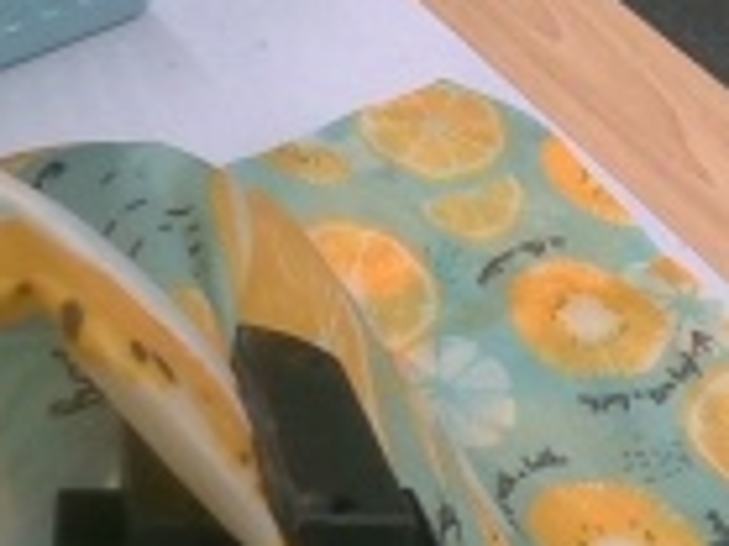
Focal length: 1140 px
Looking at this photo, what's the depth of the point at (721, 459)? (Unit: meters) 0.339 m
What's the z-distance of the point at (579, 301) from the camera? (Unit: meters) 0.367 m
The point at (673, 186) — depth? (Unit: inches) 17.7 in
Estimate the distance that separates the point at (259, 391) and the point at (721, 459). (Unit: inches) 10.4 in
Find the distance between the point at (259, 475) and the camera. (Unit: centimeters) 8.8 cm
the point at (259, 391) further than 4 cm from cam yep
